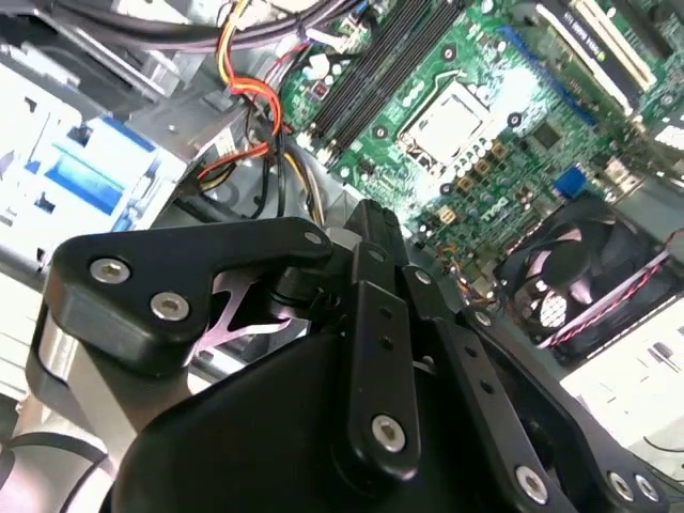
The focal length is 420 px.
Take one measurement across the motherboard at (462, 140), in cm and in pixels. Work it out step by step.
Physical size ~ 24.0 cm
Edges: (297, 140), (652, 140)
Size in the image = 652 - 297 = 355 px
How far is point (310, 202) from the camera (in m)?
0.349
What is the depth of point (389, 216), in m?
0.156
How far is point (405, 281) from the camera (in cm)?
12.1
